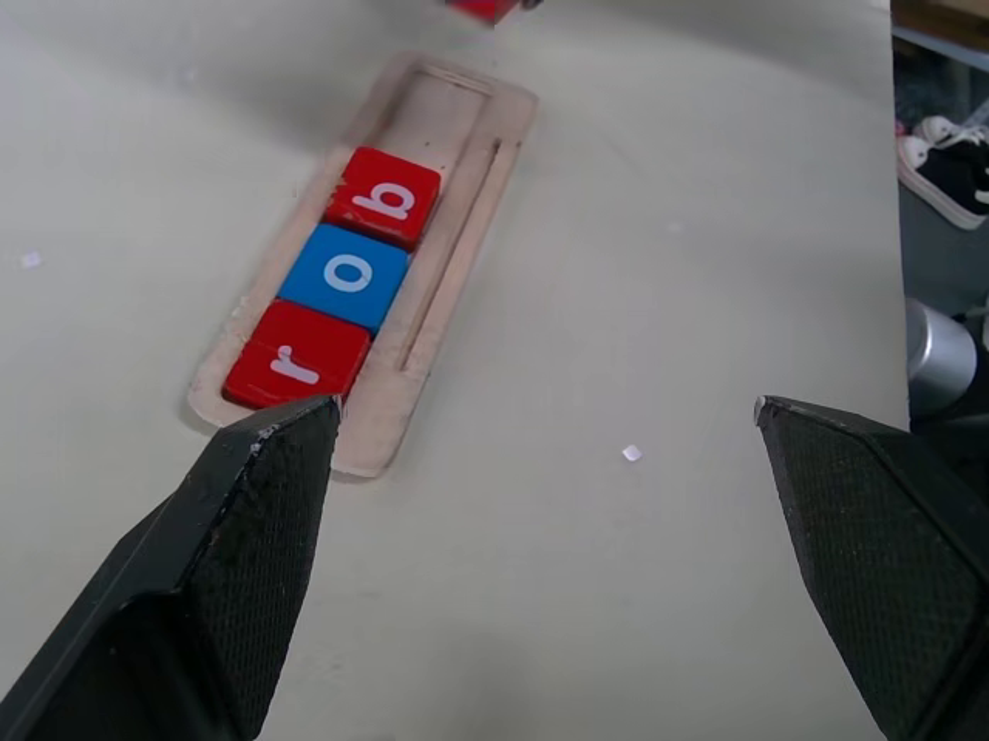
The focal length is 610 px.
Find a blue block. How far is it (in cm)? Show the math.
Location: (345, 277)
Opposite edges: (298, 258), (395, 294)
Size in pixels = sqrt((395 - 298)^2 + (294 - 258)^2) = 103 px
Physical size: about 3.2 cm
Depth = focal length * physical size / size in pixels = 610 * 3.2 / 103 = 19.0 cm
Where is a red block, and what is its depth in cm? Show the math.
Location: (387, 196)
Opposite edges: (340, 181), (430, 214)
Size in pixels = sqrt((430 - 340)^2 + (214 - 181)^2) = 96 px
Physical size: about 3.1 cm
Depth = focal length * physical size / size in pixels = 610 * 3.1 / 96 = 19.7 cm
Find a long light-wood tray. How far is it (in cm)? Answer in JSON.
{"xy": [458, 122], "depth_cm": 22.7}
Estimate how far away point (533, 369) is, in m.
0.19
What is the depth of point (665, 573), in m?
0.16
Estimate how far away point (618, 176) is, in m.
0.23
